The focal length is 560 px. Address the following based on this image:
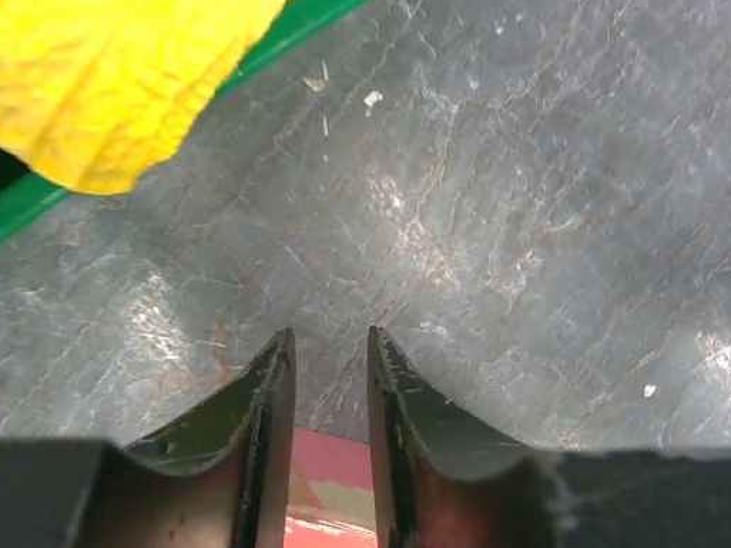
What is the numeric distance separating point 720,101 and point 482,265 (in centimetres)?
14.2

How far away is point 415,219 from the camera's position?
0.248m

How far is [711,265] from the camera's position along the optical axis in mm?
289

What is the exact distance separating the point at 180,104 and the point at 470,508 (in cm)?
12.2

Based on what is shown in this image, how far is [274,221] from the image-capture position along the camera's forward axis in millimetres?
234

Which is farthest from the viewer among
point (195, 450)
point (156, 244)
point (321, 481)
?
point (156, 244)

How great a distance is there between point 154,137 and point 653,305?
25.1 cm

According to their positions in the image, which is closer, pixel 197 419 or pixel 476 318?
pixel 197 419

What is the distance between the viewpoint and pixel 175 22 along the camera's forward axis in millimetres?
125

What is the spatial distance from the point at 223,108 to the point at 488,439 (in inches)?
7.25

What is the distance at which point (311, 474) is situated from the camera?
20.6cm

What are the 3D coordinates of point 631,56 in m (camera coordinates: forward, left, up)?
(0.260, -0.122, 0.100)

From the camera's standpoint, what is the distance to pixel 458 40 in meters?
0.240

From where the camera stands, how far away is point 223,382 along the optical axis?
0.789 feet

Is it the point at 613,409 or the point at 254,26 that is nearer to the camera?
the point at 254,26

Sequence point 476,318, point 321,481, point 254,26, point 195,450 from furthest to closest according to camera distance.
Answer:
point 476,318 → point 321,481 → point 254,26 → point 195,450

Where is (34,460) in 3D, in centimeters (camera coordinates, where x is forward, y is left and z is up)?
(3.2, 2.0, -1.1)

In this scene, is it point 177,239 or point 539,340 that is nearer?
point 177,239

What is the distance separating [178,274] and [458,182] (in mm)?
127

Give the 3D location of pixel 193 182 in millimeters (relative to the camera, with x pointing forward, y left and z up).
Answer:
(224, 70, 37)

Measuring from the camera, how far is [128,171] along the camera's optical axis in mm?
134

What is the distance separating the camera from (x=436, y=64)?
9.43 inches

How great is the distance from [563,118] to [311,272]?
134 mm
